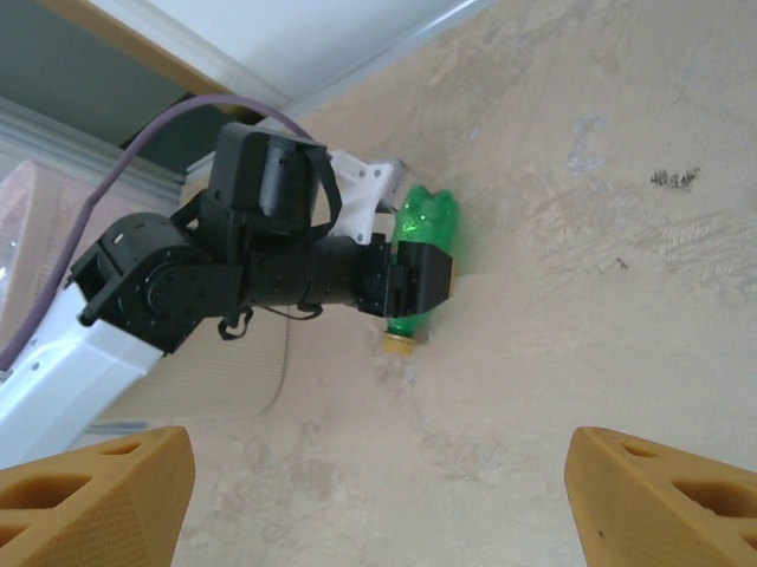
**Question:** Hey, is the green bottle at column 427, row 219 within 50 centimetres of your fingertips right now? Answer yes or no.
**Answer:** yes

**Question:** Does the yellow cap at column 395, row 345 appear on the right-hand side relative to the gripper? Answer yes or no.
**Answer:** yes

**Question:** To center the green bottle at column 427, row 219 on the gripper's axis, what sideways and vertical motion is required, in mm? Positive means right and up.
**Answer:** (44, -73)

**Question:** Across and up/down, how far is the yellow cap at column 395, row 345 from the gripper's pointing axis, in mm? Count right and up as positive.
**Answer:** (14, -175)

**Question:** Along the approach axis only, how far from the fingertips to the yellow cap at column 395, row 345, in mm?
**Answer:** 289

